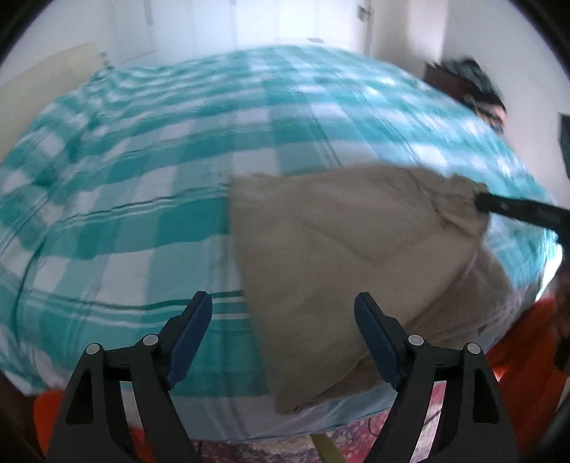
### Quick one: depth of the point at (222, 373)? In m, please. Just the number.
0.139

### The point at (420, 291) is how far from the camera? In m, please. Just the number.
0.162

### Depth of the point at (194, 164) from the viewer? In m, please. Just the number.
0.338

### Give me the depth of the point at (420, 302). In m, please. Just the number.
0.156

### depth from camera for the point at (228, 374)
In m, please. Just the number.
0.139

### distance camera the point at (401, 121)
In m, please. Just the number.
0.430

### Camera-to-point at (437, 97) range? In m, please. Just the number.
0.580

